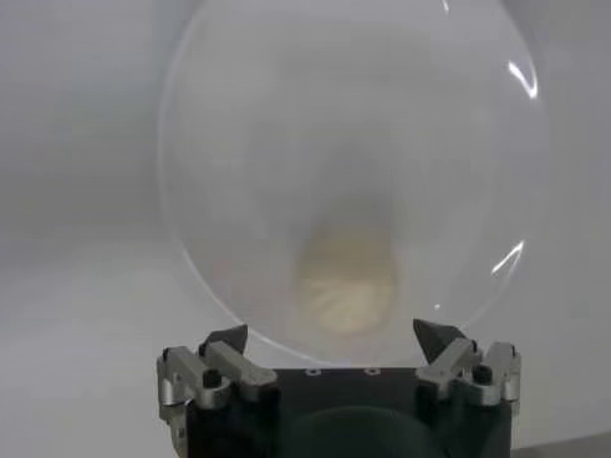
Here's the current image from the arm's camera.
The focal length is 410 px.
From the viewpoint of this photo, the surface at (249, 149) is 294mm away.
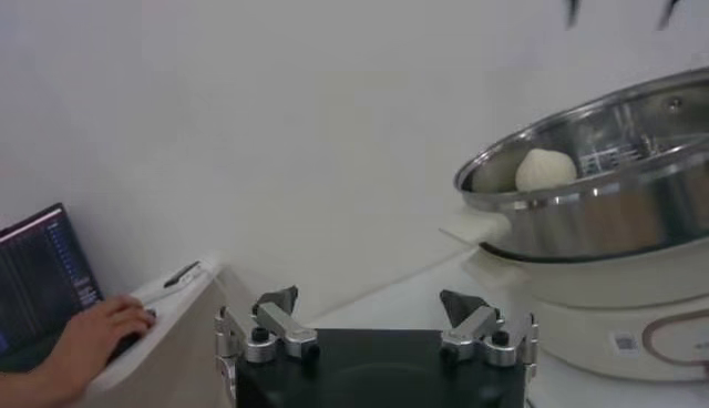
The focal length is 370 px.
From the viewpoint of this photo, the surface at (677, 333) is 312mm away.
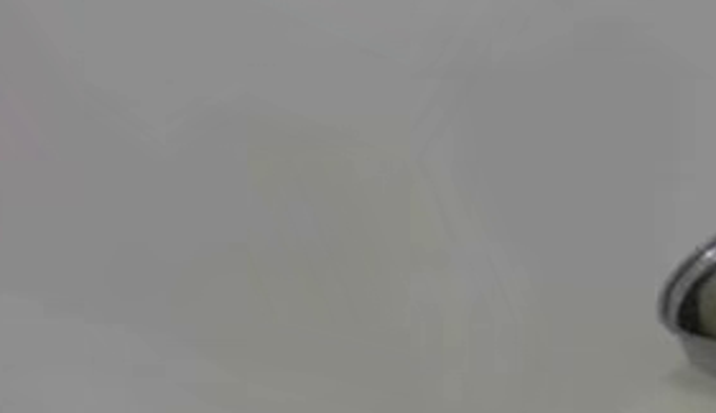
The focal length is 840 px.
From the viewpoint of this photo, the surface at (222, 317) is 721mm away.
